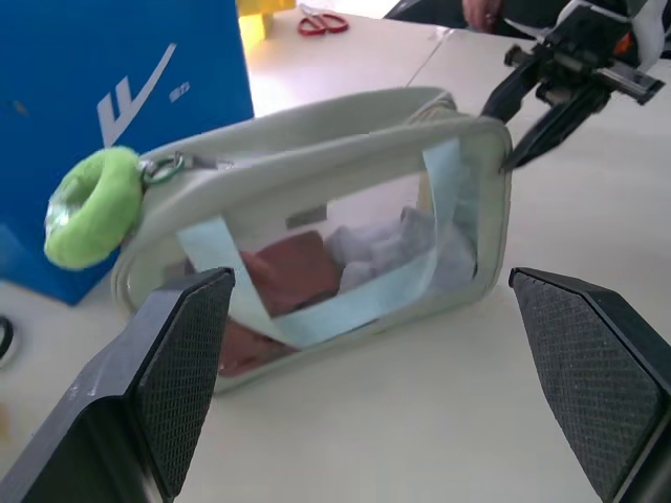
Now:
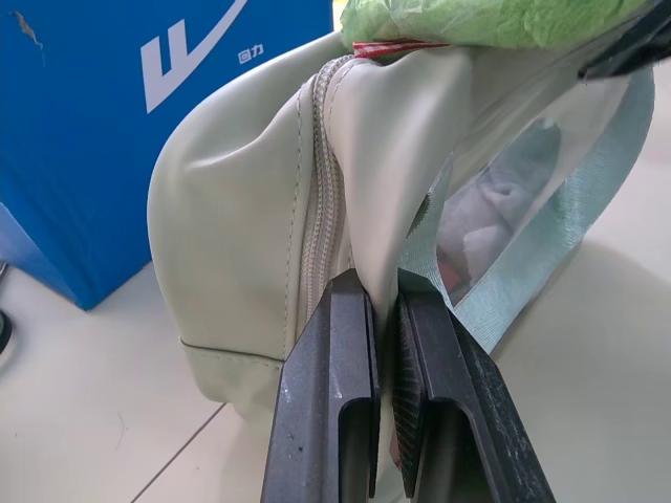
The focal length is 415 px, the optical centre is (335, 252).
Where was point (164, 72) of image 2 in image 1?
[115, 119]
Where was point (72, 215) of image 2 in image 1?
hidden
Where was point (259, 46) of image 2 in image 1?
[186, 84]
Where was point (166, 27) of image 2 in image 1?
[113, 85]
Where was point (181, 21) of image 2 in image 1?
[125, 78]
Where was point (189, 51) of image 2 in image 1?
[133, 99]
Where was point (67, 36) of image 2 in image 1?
[46, 105]
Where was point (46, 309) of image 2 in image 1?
[36, 308]
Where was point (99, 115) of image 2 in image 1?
[71, 158]
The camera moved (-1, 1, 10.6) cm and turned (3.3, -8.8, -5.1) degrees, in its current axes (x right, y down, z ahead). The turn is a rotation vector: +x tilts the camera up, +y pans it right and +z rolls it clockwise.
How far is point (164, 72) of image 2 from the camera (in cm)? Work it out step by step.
In image 1: (115, 119)
Lens distortion: small
Corrected for the turn = (115, 119) rotated by (-3.3, 8.8, 5.1) degrees = (204, 138)
Shift in y = 138 − 72 = 66 px
Pixels from centre = 138 − 252 = -114 px
Depth = (focal length × move down − pixels from centre × move ahead) / shift = (415 × 1 − (-114) × 10.6) / 66 = (415 − (-1208.4)) / 66 = 1623.4 / 66 = 24.6 cm
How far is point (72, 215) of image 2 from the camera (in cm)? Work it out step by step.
In image 1: hidden, so can't triangulate
Depth by eye ≈ 23.4 cm
